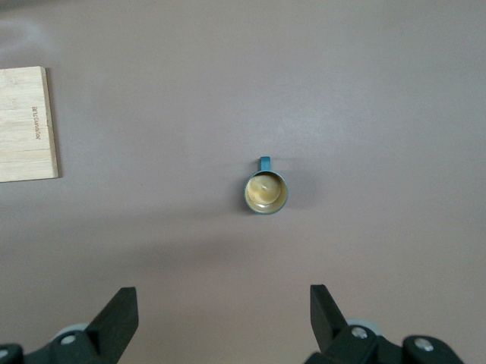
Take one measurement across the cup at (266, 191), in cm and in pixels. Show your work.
Actual size ≈ 9.0 cm
Edge pixels: (255, 211), (277, 173)
Size in the image = √((277 - 255)² + (211 - 173)²) = 44 px
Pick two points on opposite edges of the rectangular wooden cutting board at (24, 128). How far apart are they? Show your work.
Actual size ≈ 23.0 cm
Edge pixels: (20, 68), (29, 179)
Size in the image = √((29 - 20)² + (179 - 68)²) = 111 px
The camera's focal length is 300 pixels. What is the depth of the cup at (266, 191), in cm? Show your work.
Distance = focal length × actual size / size in the image = 300 × 9.0 / 44 = 61.4 cm
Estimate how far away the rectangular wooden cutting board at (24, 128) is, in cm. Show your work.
Distance = focal length × actual size / size in the image = 300 × 23.0 / 111 = 62.2 cm
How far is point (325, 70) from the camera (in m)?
0.604
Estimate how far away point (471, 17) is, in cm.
58.5
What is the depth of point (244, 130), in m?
0.620
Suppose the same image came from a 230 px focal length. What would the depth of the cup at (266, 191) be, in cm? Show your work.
Distance = focal length × actual size / size in the image = 230 × 9.0 / 44 = 47.0 cm
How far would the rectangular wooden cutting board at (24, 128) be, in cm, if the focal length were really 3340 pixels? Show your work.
Distance = focal length × actual size / size in the image = 3340 × 23.0 / 111 = 692.1 cm
